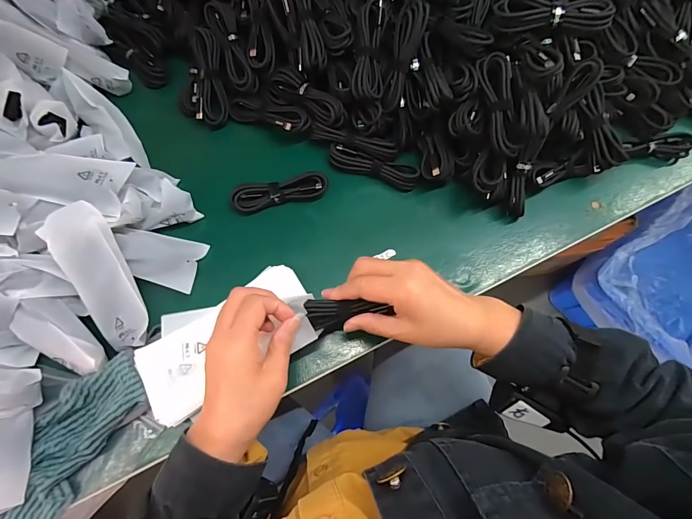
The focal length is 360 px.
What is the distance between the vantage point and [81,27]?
0.453 meters

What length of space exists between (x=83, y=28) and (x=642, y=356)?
70.2cm

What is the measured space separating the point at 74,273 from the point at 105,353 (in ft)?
0.269

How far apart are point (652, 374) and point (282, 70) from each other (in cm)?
48.1

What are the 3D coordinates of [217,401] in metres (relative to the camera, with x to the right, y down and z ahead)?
(-0.099, 0.109, 0.278)

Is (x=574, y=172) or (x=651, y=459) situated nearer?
(x=651, y=459)

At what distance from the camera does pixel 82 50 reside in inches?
17.68

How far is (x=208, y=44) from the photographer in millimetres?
440

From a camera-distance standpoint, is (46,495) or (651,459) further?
(46,495)

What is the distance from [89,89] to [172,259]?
0.240 m

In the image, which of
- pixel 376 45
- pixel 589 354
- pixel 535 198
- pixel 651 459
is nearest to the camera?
pixel 651 459

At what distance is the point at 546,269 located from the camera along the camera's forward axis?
1.110m

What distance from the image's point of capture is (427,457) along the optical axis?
239 millimetres

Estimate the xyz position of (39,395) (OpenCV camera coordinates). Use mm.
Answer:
(-285, 126, 336)

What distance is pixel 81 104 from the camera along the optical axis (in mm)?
435

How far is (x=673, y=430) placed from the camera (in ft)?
0.817

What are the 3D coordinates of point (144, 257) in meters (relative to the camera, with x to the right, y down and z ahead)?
(-0.210, -0.002, 0.376)

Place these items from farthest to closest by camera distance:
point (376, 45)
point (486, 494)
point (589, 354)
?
point (376, 45), point (589, 354), point (486, 494)

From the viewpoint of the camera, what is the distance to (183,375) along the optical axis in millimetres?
348

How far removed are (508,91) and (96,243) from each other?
0.441 m

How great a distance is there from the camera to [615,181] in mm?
448

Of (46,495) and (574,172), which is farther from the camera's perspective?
(574,172)

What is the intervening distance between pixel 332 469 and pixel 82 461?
0.753 ft
